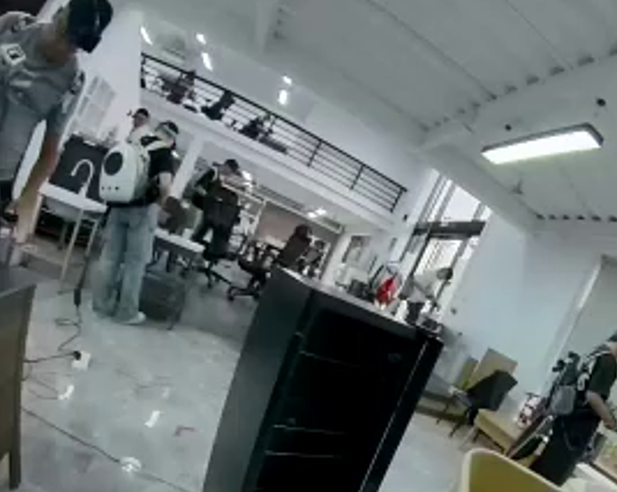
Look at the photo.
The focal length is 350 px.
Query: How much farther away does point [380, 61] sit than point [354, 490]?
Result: Roughly 7.4 ft
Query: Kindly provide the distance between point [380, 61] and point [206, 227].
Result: Roughly 8.5 ft
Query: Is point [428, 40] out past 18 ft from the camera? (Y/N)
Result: N
